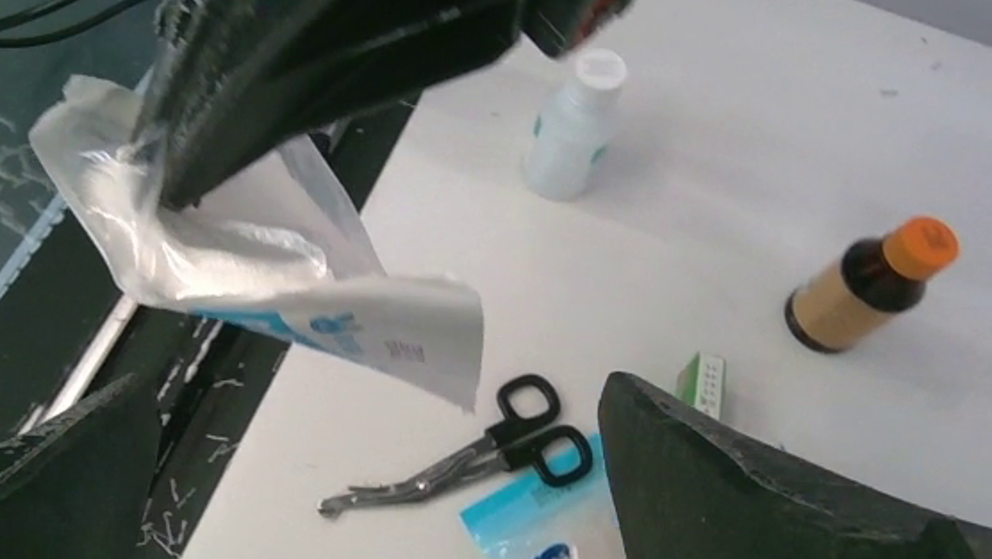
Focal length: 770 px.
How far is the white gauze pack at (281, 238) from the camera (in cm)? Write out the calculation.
True size ≈ 8.4 cm
Opposite edges: (42, 161), (478, 302)
Apparent size = √((478 − 42)² + (302 − 161)²) = 458 px
Depth = focal length × true size / apparent size = 770 × 8.4 / 458 = 14.1 cm
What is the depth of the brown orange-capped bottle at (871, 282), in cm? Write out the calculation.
True size ≈ 9.8 cm
Opposite edges: (794, 333), (951, 230)
Apparent size = √((951 − 794)² + (333 − 230)²) = 188 px
Depth = focal length × true size / apparent size = 770 × 9.8 / 188 = 40.1 cm
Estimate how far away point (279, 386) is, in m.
0.42
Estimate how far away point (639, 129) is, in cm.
51.5
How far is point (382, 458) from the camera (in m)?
0.41
